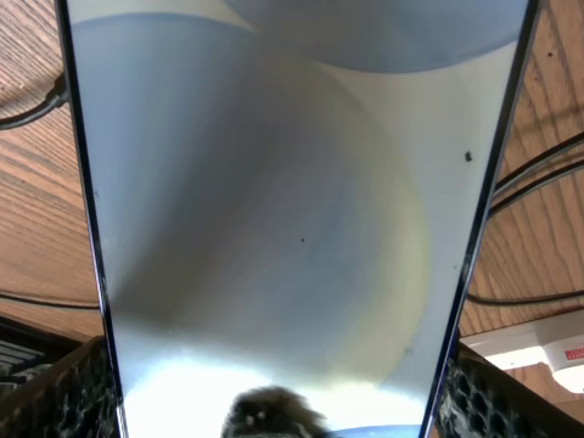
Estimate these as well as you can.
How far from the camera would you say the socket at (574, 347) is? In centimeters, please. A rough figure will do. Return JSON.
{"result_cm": 33}
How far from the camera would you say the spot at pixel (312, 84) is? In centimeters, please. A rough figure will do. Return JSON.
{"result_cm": 7}
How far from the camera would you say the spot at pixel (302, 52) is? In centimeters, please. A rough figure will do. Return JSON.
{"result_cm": 7}
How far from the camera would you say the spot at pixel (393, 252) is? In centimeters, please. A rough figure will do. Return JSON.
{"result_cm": 8}
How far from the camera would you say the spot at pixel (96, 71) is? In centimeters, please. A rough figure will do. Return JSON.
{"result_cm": 7}
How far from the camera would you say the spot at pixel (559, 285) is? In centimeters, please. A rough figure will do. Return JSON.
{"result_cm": 32}
